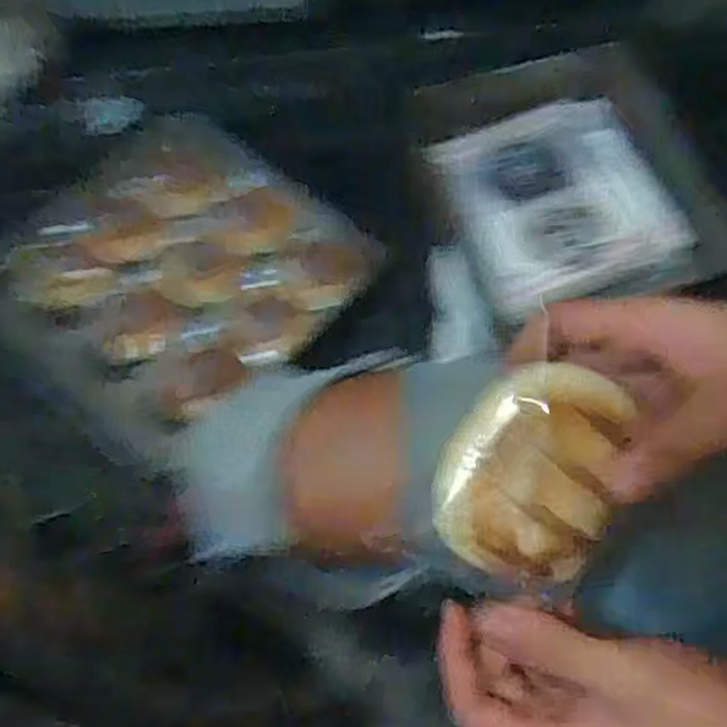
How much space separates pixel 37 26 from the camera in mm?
1322

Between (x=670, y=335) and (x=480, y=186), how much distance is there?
38.6 centimetres

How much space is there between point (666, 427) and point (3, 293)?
108.4cm

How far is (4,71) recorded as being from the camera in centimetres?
134.3

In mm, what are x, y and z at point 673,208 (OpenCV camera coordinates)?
(282, -140, 666)

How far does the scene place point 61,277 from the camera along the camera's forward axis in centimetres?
112.9

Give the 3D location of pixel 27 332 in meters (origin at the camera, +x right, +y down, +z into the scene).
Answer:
(-0.486, -0.045, 1.173)

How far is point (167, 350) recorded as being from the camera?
1.04 m

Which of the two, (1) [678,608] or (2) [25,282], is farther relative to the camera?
(2) [25,282]

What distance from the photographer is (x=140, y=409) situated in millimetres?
1047

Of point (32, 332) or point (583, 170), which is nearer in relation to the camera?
point (583, 170)

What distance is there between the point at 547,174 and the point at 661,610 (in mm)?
404

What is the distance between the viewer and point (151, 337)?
1.07 m

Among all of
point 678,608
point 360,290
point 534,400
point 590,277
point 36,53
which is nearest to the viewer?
point 534,400

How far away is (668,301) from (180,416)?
815 millimetres

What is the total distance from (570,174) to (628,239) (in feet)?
0.27

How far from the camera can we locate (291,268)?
3.730 feet

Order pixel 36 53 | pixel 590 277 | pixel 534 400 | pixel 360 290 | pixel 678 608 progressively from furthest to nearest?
pixel 36 53 > pixel 360 290 > pixel 590 277 > pixel 678 608 > pixel 534 400

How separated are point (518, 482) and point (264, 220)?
2.953 ft

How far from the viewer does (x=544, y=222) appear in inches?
26.15

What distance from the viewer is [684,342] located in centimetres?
31.9

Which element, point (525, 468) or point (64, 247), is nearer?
point (525, 468)

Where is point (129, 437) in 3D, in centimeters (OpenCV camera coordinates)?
(-30.9, 10.0, 105.2)
